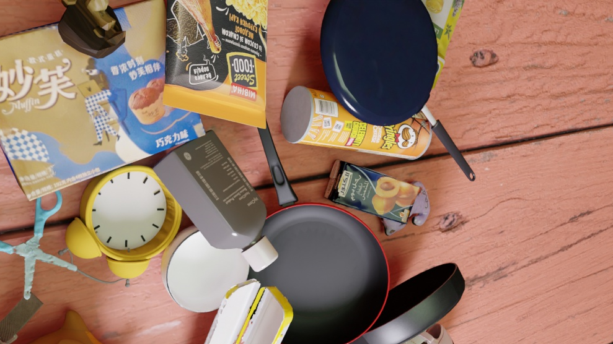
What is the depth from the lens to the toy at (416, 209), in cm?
92.0
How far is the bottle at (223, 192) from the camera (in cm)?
68.5
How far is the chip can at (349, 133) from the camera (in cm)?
80.1
